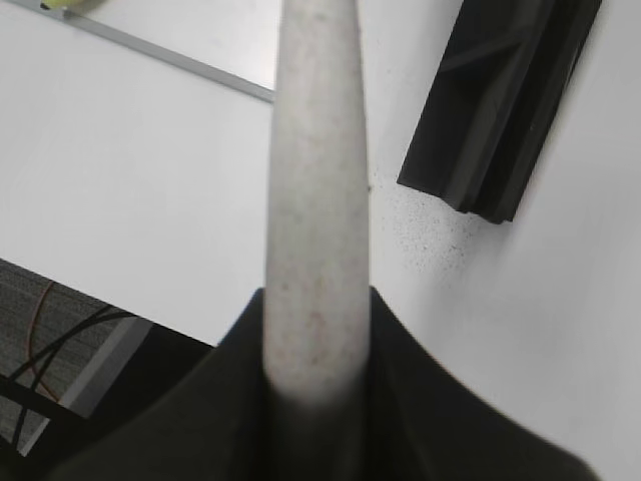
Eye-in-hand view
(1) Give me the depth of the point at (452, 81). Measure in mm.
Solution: Maybe 318 mm.
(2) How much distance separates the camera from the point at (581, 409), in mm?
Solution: Maybe 329 mm.
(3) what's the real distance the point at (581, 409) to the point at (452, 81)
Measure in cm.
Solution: It's about 23.3 cm.
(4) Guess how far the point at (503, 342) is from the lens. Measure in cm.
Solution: It's about 33.3 cm away.
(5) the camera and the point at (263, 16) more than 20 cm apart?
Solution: yes
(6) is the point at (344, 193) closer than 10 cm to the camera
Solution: yes
